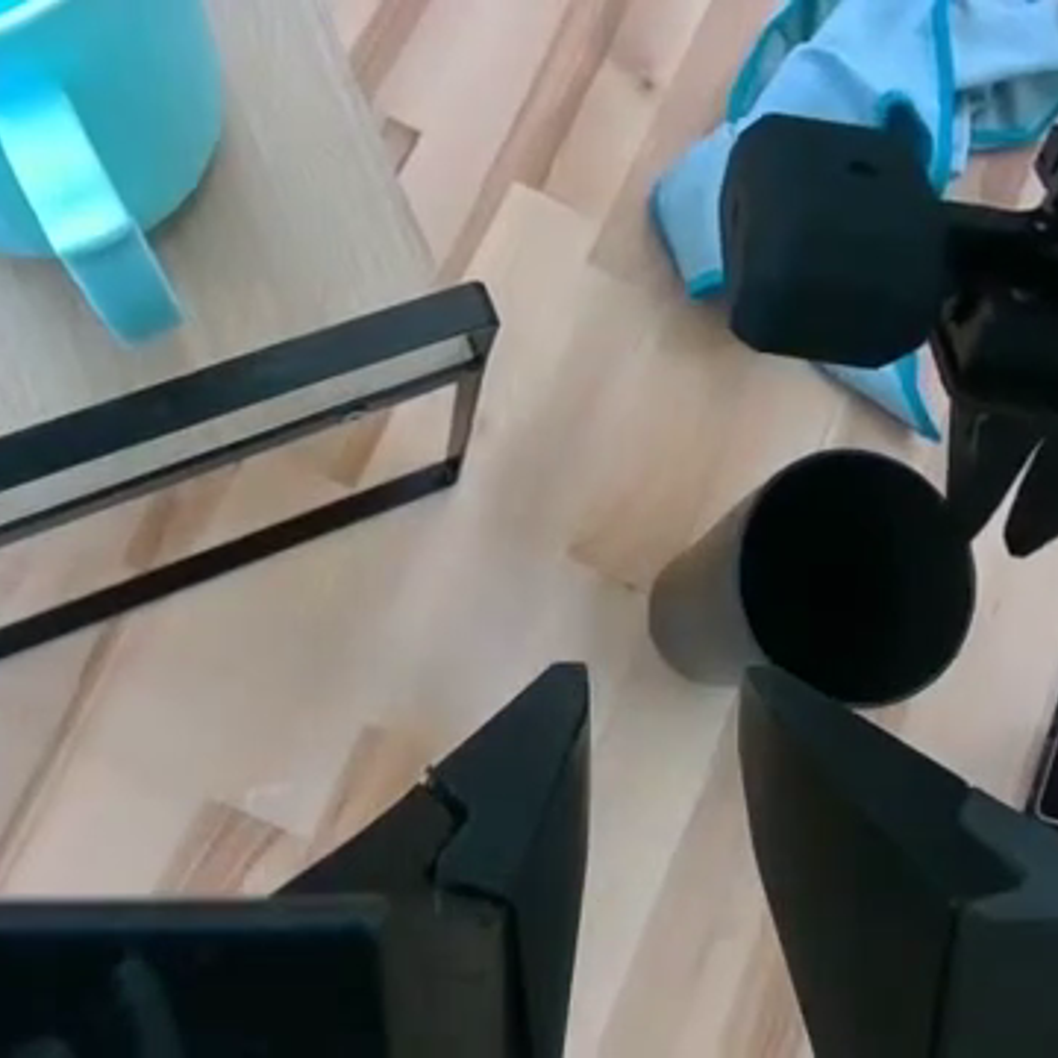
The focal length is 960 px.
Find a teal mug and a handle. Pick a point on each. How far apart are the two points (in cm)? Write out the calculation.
Teal mug: at (22, 113), depth ≈ 14.5 cm
Handle: at (86, 221), depth ≈ 14.7 cm
Difference in the image plane ≈ 1.9 cm
Depth difference = 14.7 − 14.5 = 0.2 cm
Straight-line distance = √(difference in the image plane² + depth difference²) = √(1.9² + 0.2²) = 1.9 cm
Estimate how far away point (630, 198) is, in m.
0.428
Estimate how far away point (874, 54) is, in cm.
42.9
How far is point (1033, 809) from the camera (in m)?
0.408
